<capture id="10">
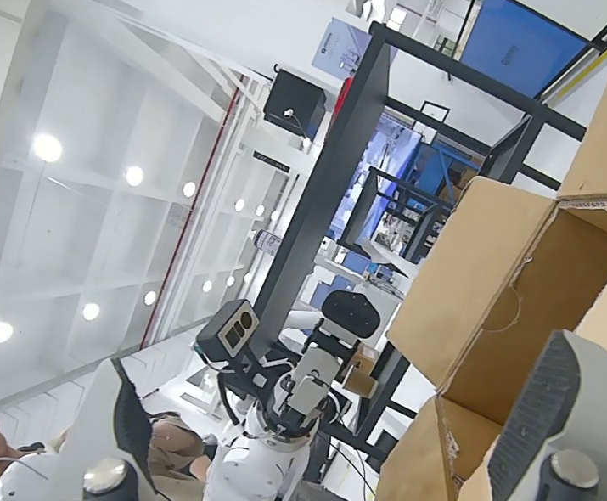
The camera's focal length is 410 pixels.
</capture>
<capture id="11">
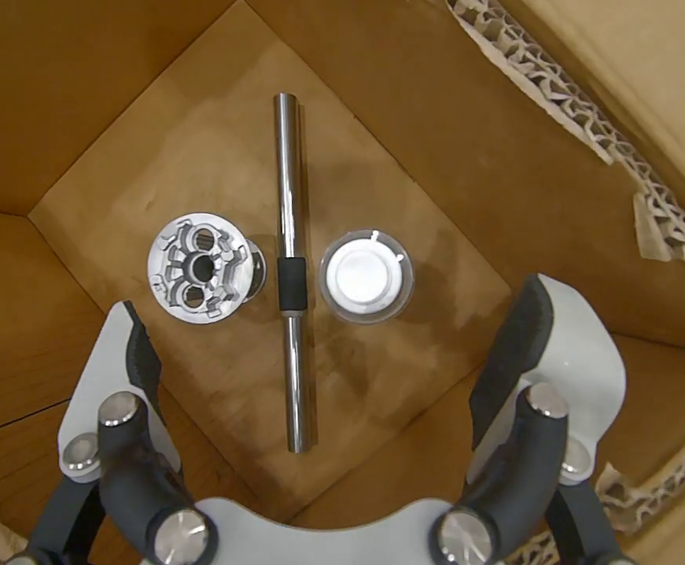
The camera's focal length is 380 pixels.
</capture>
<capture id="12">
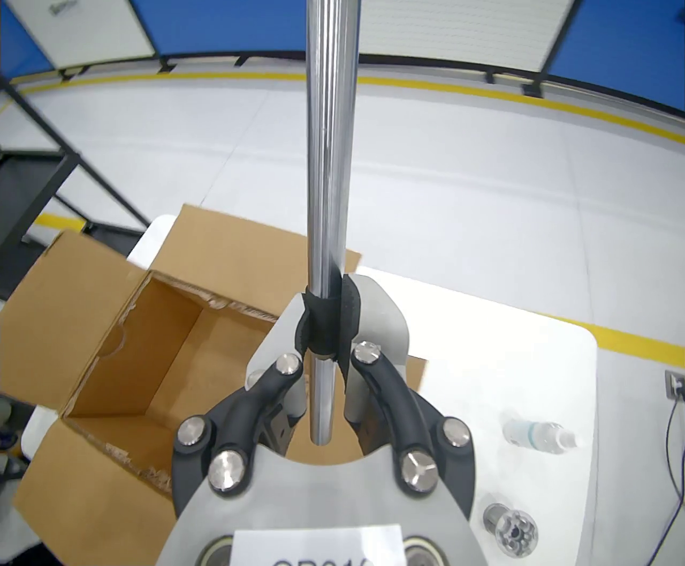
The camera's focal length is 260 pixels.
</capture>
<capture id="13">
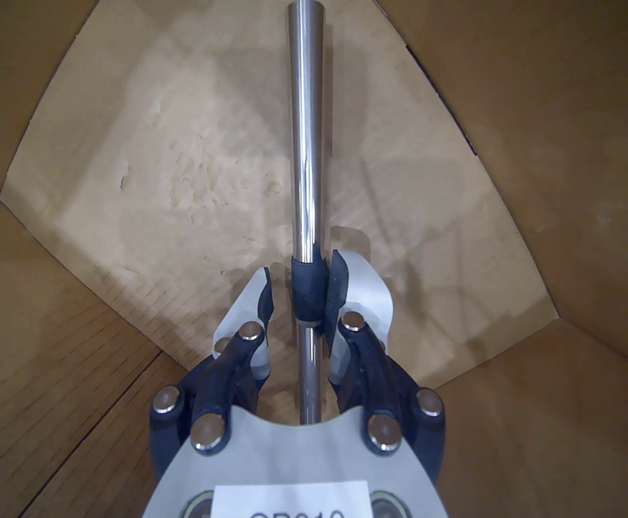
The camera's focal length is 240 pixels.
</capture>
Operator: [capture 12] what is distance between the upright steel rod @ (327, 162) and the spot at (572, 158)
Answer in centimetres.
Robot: 206.9 cm
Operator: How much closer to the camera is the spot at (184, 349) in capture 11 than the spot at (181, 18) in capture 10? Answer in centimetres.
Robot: 364.1 cm
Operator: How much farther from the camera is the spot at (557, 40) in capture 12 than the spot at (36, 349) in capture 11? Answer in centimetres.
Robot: 115.3 cm
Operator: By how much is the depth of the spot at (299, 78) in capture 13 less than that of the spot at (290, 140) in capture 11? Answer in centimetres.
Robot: 15.5 cm
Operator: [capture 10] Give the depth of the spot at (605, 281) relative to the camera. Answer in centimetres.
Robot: 36.1 cm
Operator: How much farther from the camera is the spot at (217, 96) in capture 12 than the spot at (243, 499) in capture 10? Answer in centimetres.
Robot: 146.5 cm
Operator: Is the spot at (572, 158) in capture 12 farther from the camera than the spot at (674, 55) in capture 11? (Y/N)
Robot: Y
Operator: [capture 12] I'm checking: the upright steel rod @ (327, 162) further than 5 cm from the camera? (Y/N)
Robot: Y
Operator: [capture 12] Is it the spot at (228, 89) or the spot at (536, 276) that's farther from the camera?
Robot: the spot at (228, 89)
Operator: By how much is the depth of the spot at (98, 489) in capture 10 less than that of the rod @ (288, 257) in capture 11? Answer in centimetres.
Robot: 17.2 cm
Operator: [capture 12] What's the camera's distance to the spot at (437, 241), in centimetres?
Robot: 126.0 cm
